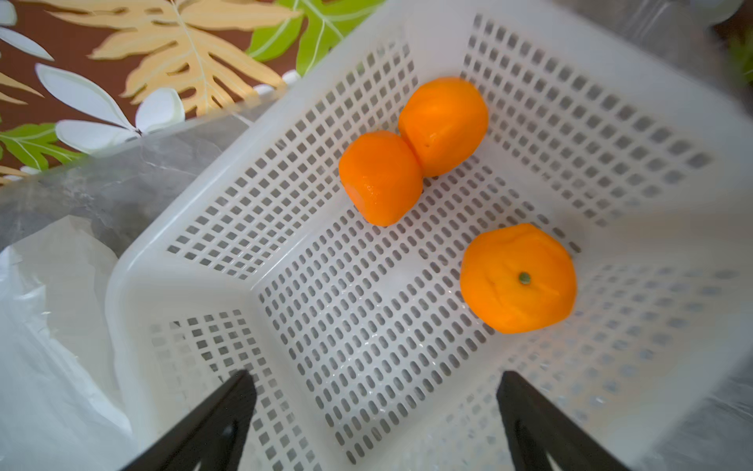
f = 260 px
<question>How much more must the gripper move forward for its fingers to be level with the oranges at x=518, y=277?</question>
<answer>3.4 inches</answer>
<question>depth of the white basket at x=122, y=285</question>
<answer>7.5 inches</answer>
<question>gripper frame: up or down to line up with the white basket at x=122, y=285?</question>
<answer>down</answer>
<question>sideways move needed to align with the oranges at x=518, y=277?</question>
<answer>right by 3.8 inches</answer>
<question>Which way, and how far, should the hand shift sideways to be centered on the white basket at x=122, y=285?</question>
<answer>left by 7.3 inches</answer>
